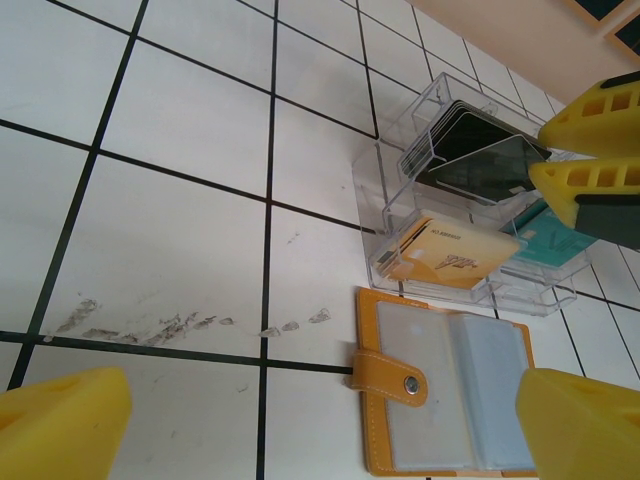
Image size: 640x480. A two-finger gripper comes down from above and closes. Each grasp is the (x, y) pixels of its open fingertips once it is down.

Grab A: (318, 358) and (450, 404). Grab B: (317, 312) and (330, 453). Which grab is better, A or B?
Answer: A

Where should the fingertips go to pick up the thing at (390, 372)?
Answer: [[385, 423], [391, 344]]

